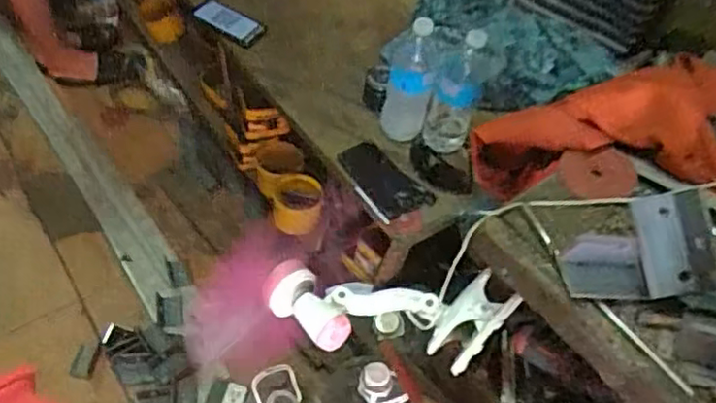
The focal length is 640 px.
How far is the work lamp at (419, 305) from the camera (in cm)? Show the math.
Edge pixels: (263, 288), (522, 302)
Actual size ≈ 34.0 cm
Apparent size = √((522 - 263)² + (302 - 288)²) = 259 px
Distance from the camera = focal length × actual size / apparent size = 640 × 34.0 / 259 = 84.0 cm
